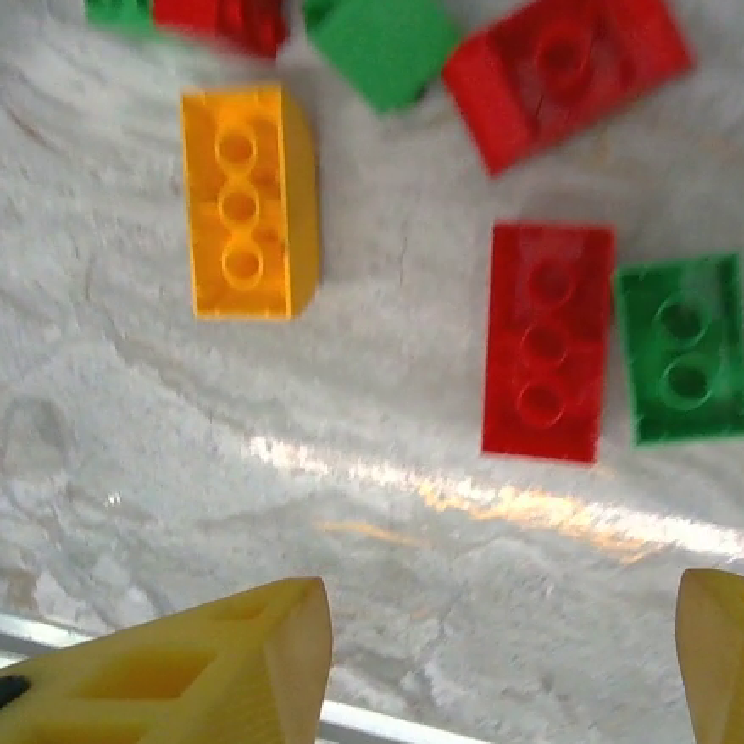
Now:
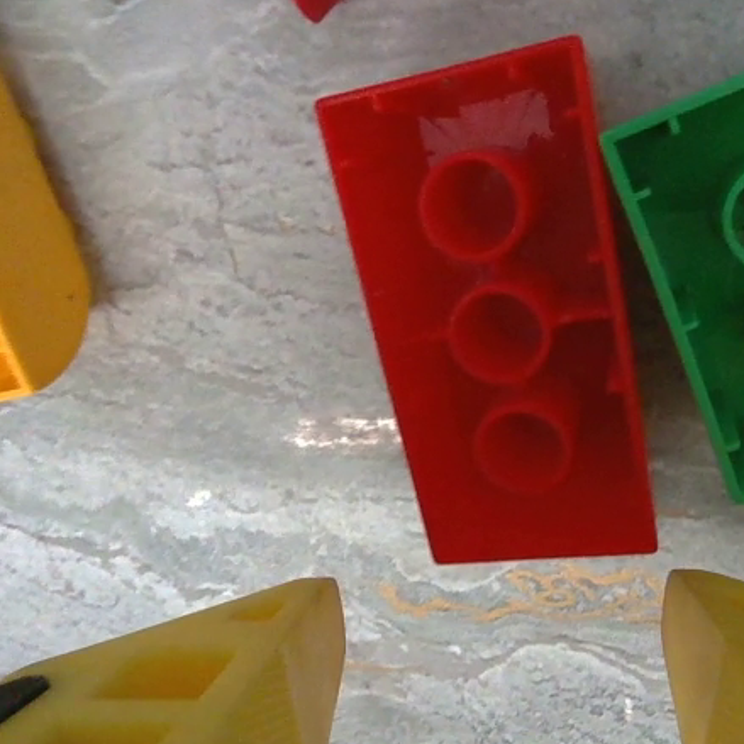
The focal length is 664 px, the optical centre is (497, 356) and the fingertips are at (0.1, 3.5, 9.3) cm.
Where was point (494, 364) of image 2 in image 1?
[537, 360]
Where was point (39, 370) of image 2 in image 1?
[297, 307]
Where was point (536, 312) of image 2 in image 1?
[563, 340]
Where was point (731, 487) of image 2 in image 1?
[634, 436]
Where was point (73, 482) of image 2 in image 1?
[248, 383]
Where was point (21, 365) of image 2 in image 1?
[290, 300]
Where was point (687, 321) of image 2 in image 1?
[630, 358]
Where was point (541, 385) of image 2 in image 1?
[556, 375]
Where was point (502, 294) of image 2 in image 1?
[549, 328]
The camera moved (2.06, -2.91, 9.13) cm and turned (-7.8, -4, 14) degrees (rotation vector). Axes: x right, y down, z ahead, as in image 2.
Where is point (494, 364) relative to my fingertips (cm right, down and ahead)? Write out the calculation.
Same point in image 1: (537, 360)
Lens distortion: small
With the camera's turn undone = (537, 360) rotated by (7.8, 4, -14) degrees = (573, 254)
Parallax in y = 254 − 364 = -110 px
Pixels from centre = 254 − 356 = -102 px
Depth = (focal length × move down − pixels from centre × move ahead) ÷ parallax = (664 × (-2.91) − (-102) × 9.13) ÷ (-110) = (-1932.24 − (-931.26)) ÷ (-110) = -1000.98 ÷ (-110) = 9.1 cm
Right of the camera = (x − centre x) × depth ÷ focal length = (494 − 497) × 9.1 ÷ 664 = 0.0 cm
Down from the camera = (y − centre y) × depth ÷ focal length = (364 − 356) × 9.1 ÷ 664 = 0.1 cm
Offset = (right, down, depth) − fingertips = (0.0, 0.1, 9.1) − (0.1, 3.5, 9.3) = (-0.1, -3.4, -0.2) cm
Between the fingers? no
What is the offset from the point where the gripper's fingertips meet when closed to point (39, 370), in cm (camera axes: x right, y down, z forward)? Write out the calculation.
Same point in image 1: (297, 307)
Lens distortion: small
With the camera's turn undone = (297, 307) rotated by (7.8, 4, -14) degrees = (327, 262)
Parallax in x = 327 − 39 = 288 px
Pixels from centre = 327 − 497 = -170 px
Depth = (focal length × move right − pixels from centre × move ahead) ÷ parallax = (664 × 2.06 − (-170) × 9.13) ÷ 288 = (1367.84 − (-1552.1)) ÷ 288 = 2919.94 ÷ 288 = 10.1 cm
Right of the camera = (x − centre x) × depth ÷ focal length = (39 − 497) × 10.1 ÷ 664 = -7.0 cm
Down from the camera = (y − centre y) × depth ÷ focal length = (370 − 356) × 10.1 ÷ 664 = 0.2 cm
Offset = (right, down, depth) − fingertips = (-7.0, 0.2, 10.1) − (0.1, 3.5, 9.3) = (-7.1, -3.3, 0.8) cm
Between the fingers? no
